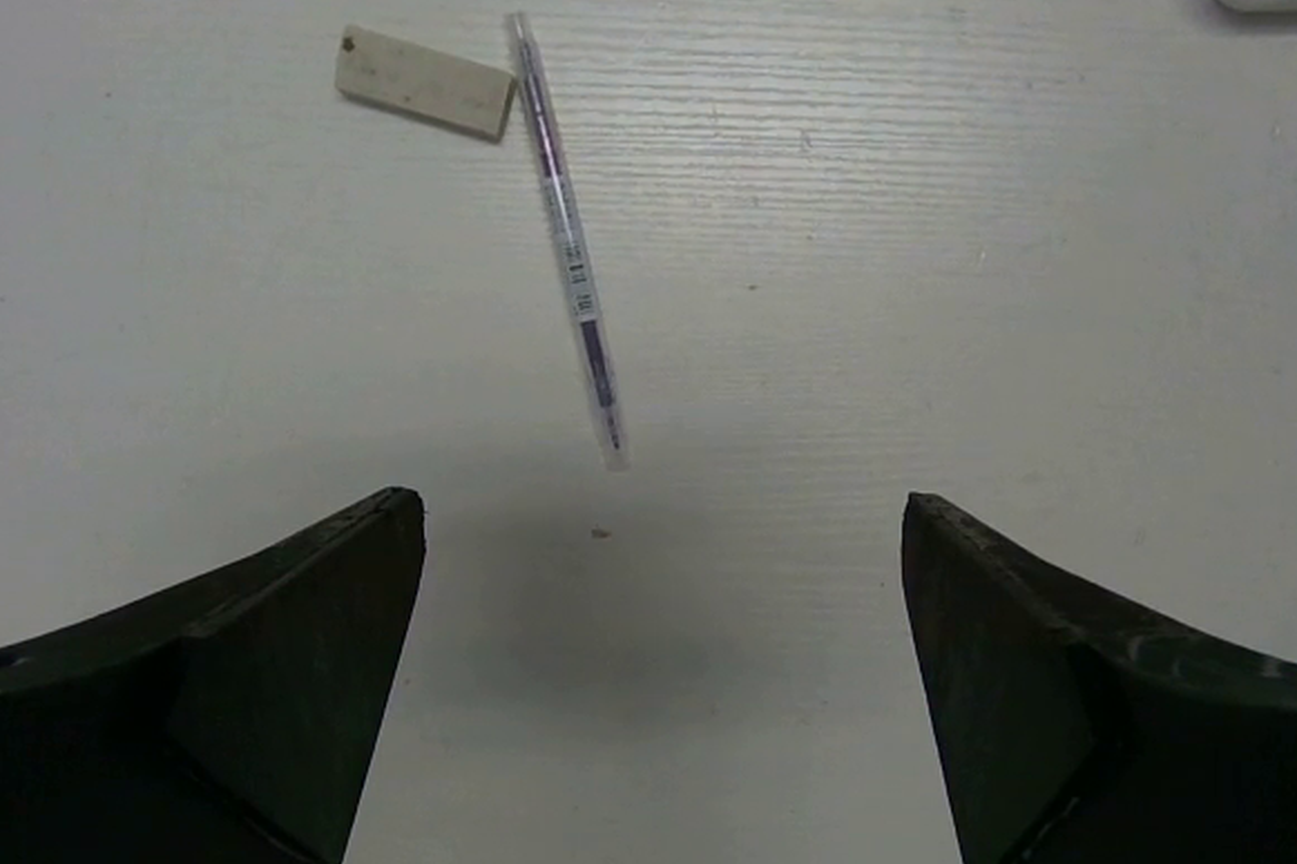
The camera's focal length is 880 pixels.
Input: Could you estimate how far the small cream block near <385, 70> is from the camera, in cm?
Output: 27.5
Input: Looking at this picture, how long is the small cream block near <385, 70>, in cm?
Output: 5.5
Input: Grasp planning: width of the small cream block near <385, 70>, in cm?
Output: 2.0
